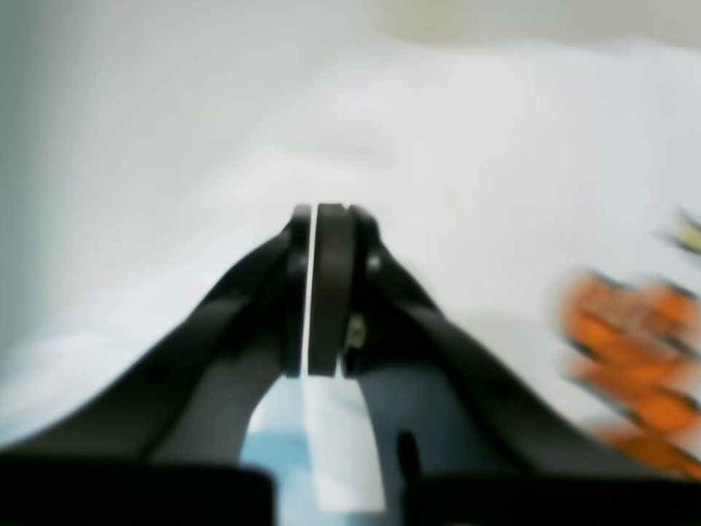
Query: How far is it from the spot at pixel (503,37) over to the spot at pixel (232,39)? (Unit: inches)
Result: ~6.6 inches
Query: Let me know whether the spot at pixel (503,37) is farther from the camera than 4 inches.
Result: yes
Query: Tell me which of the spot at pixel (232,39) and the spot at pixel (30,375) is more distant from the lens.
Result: the spot at pixel (232,39)
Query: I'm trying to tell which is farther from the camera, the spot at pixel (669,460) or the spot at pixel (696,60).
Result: the spot at pixel (696,60)
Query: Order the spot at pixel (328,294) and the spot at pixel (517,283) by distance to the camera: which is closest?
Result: the spot at pixel (328,294)
